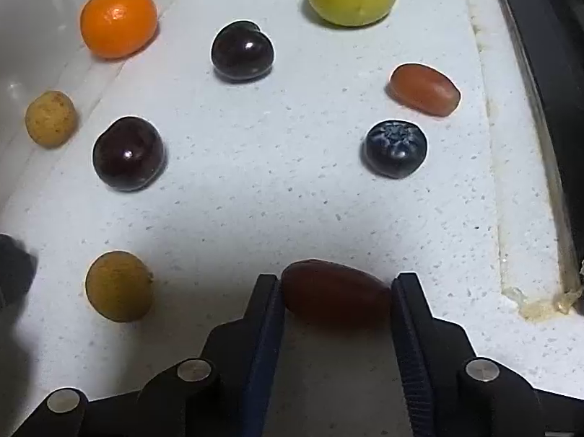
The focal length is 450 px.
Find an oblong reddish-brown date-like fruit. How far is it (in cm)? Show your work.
Position in the image: (336, 293)
Opposite edges: (327, 331), (341, 263)
Apparent span = sqrt((341 - 327)**2 + (331 - 263)**2) = 69 px
True span ~ 1.9 cm
Depth = focal length * true span / apparent span = 450 * 1.9 / 69 = 12.4 cm
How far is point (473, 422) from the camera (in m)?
0.067
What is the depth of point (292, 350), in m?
0.121
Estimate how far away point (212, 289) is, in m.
0.135
